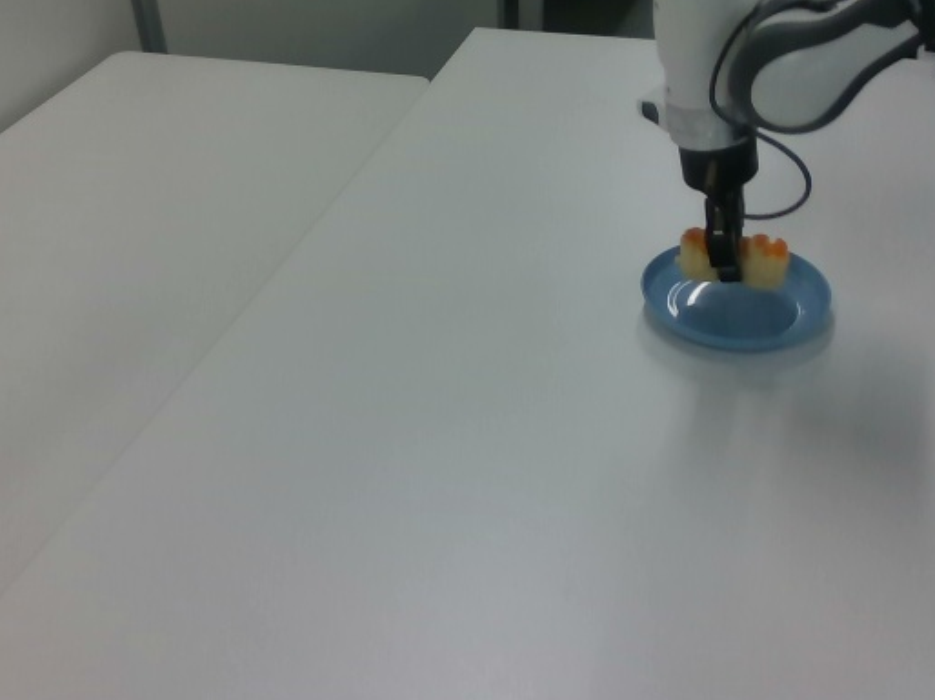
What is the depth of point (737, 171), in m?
1.091
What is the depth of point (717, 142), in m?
1.062
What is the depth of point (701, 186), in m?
1.110
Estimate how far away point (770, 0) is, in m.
0.963
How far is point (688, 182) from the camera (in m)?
1.122
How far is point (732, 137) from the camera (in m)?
1.059
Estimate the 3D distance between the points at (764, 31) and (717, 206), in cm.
23.2
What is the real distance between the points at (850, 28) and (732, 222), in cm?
28.9
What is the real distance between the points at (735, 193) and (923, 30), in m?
0.309
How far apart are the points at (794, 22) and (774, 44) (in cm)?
2.7
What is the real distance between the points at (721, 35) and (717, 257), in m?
0.246
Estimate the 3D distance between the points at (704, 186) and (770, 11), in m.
0.206
